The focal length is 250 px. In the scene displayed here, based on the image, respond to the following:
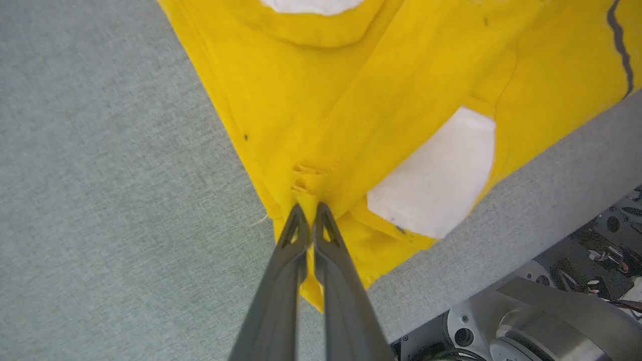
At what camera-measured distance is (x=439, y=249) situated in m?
0.13

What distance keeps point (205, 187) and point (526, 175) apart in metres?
0.17

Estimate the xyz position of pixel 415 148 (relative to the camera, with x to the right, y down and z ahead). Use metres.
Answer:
(0.041, -0.011, 0.106)

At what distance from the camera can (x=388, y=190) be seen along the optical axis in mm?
108

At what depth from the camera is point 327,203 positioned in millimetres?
102

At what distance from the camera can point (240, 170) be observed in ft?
0.37

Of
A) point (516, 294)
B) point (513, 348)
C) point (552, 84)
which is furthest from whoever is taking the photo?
point (516, 294)

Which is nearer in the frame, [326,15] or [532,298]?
[326,15]

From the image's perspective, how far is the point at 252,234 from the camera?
0.384 feet

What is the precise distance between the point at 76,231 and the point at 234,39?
113mm

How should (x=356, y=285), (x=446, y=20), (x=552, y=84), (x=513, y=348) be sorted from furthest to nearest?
(x=513, y=348), (x=552, y=84), (x=446, y=20), (x=356, y=285)

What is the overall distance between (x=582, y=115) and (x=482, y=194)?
0.07 meters

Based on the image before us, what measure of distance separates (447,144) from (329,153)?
5.4 centimetres

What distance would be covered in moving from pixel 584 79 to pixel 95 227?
0.824 ft

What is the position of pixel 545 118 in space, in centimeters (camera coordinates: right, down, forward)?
(11.4, -2.8, 11.9)

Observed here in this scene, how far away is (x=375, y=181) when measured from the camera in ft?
0.35

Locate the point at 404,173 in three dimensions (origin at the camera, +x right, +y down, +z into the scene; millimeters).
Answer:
(38, 0, 109)

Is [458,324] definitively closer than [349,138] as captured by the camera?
No

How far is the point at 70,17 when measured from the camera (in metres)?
0.11

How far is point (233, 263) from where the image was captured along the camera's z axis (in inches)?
4.64

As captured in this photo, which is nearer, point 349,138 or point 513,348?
point 349,138

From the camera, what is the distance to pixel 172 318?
0.389 feet
